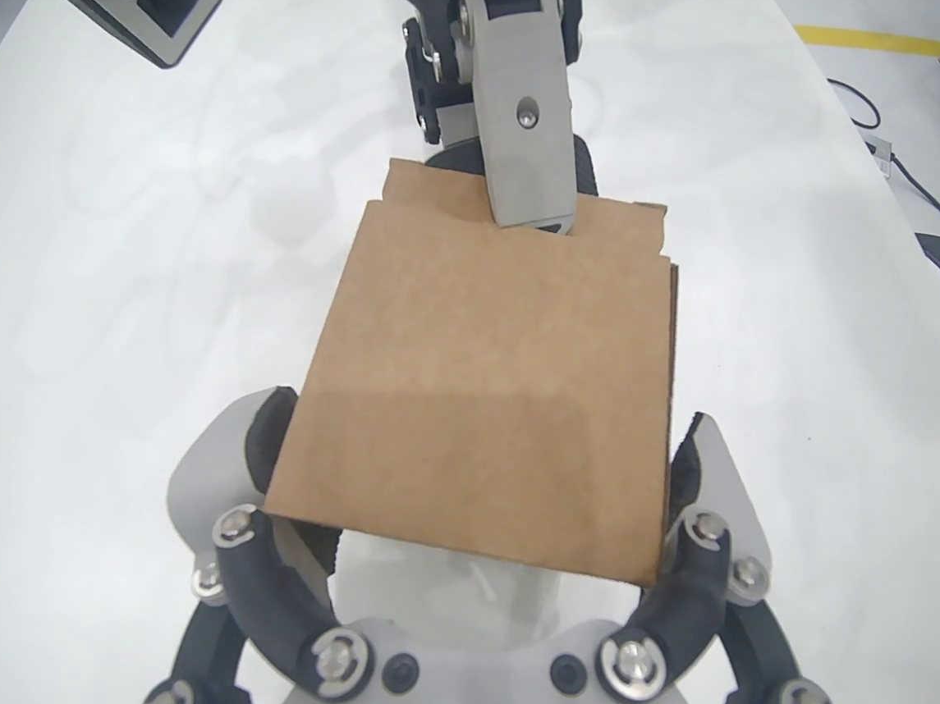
The cardboard at (486, 398) is approximately 3.2 inches in width.
